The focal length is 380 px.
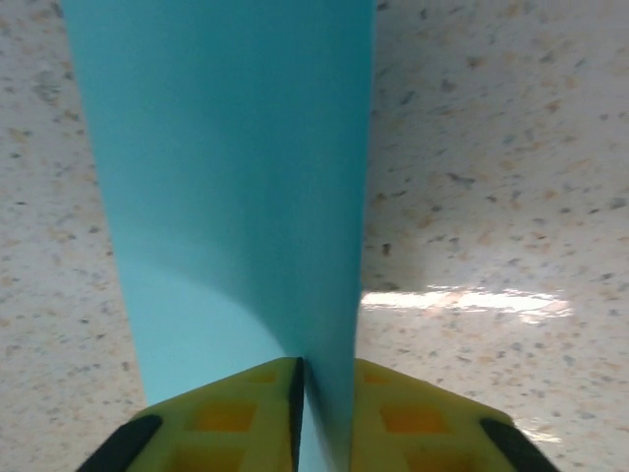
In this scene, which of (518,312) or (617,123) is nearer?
(617,123)

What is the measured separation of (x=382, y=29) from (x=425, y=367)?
95 millimetres

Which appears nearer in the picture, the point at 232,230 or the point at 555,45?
the point at 555,45

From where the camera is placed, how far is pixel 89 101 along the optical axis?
10.1 cm

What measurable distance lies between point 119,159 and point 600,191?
0.12 meters

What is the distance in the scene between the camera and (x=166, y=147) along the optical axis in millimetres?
102

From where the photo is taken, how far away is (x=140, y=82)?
0.10 m

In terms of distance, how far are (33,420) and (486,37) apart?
21.2cm

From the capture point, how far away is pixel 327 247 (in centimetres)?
10.6

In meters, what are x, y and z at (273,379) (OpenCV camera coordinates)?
(-0.008, 0.029, 0.077)

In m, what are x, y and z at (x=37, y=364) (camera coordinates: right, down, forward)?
(-0.106, 0.049, 0.145)

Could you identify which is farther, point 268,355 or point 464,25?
point 268,355

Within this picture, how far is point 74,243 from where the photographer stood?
0.395 feet

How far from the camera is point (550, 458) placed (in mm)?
125

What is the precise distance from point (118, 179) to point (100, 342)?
64 mm

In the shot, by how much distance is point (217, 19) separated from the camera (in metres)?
0.09

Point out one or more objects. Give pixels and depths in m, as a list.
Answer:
- paper (226, 216): 0.108 m

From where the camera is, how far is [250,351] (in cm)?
12.5
